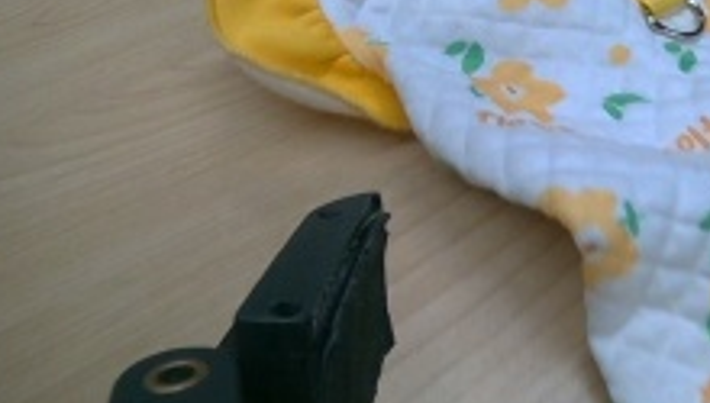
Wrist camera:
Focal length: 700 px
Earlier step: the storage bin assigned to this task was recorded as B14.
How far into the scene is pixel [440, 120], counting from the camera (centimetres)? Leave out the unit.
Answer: 19.0
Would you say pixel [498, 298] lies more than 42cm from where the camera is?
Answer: nope
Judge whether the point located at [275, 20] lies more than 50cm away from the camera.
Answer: nope
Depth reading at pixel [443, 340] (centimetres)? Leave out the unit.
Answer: 17.8
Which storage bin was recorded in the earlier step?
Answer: Bin B14.
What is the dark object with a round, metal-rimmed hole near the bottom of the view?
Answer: It appears to be part of the gripper on which the camera is mounted.
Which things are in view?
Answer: In view are a black gripper part, a white quilted fabric item with a floral print, a yellow fabric piece, a metal ring and a wood-grain surface.
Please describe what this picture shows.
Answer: The picture shows a black gripper part in the foreground above a light wood-grain surface, with a quilted, flower-printed fabric item lying behind it.
